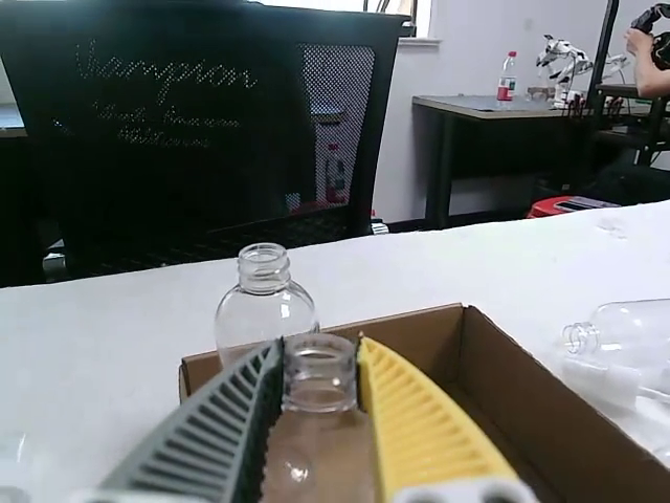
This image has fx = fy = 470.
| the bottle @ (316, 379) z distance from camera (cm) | 12 |
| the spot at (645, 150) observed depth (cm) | 203 |
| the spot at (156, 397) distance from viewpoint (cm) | 26 |
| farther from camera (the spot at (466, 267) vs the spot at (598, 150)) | spot at (598, 150) |
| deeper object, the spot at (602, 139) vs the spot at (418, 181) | spot at (418, 181) |
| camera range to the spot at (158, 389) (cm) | 27 |
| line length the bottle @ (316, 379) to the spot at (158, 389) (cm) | 18 |
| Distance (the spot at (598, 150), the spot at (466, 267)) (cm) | 234 |
